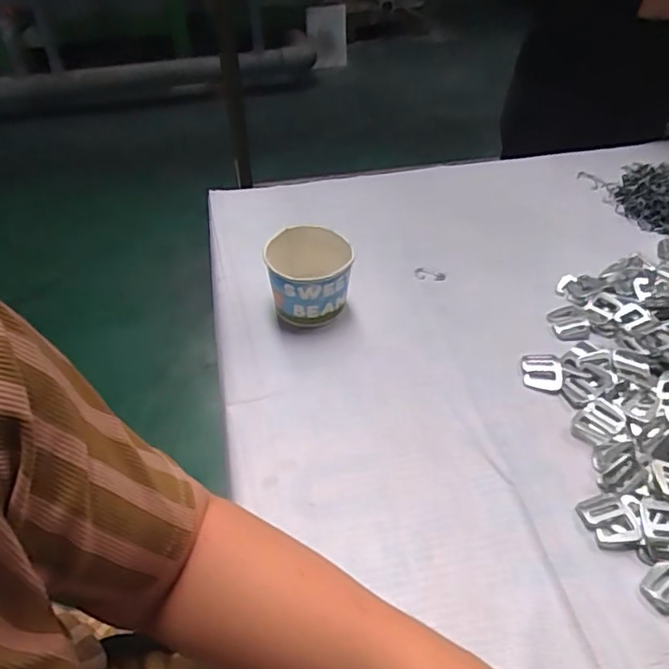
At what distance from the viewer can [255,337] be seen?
0.61 m

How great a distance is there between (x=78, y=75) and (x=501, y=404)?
99.03 inches

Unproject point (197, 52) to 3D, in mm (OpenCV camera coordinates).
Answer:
(-571, -1176, 2330)

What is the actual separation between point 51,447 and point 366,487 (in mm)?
296

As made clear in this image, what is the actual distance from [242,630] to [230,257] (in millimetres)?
481

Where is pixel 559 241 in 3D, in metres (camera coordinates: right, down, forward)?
(0.284, -0.117, 0.704)

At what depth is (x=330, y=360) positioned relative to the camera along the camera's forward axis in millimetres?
582

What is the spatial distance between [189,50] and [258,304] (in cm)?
213.5

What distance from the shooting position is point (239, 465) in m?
0.49

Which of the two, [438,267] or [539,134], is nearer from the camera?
[438,267]

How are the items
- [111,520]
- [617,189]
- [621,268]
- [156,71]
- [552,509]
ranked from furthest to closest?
[156,71]
[617,189]
[621,268]
[552,509]
[111,520]

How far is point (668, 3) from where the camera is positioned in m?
0.77

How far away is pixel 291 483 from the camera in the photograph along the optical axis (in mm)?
479

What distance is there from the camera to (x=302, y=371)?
570mm

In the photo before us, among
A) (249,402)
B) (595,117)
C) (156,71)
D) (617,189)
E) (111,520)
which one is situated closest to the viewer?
(111,520)

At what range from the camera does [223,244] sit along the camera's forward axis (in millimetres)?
707

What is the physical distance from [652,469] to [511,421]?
0.12m

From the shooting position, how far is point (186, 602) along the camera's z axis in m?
0.30

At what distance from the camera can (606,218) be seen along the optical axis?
0.75m

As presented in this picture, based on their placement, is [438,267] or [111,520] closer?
[111,520]

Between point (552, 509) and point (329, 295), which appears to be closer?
point (552, 509)

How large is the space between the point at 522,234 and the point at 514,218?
0.04 meters

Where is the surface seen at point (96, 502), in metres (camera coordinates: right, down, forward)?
(-0.107, 0.075, 0.250)
